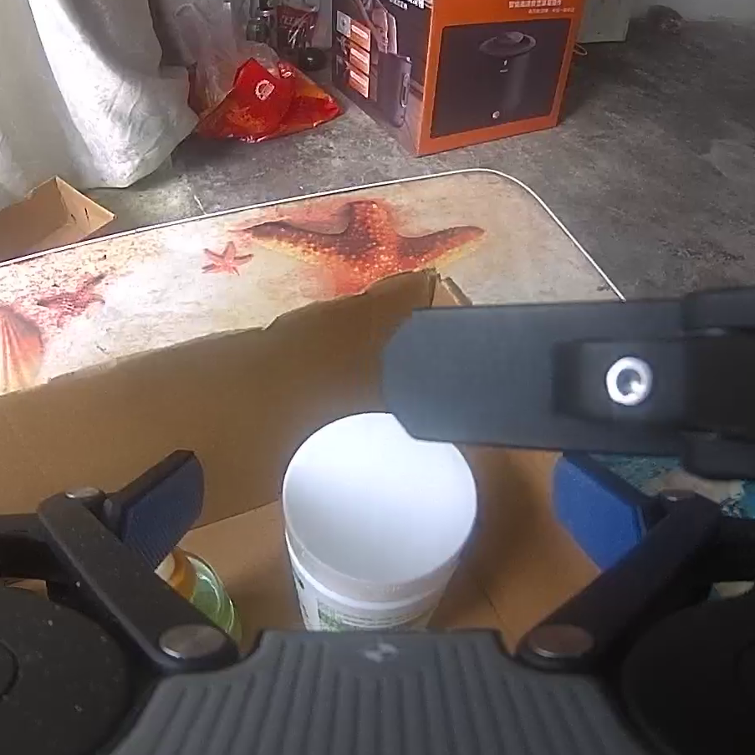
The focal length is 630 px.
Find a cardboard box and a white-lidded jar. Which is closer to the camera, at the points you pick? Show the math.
Cardboard box: pixel (462, 17), depth ≈ 114.8 cm
White-lidded jar: pixel (379, 507), depth ≈ 15.5 cm
Depths: 15.5 < 114.8
Closer: white-lidded jar
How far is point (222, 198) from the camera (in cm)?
123.7
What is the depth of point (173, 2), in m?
1.14
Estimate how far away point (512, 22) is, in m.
1.20
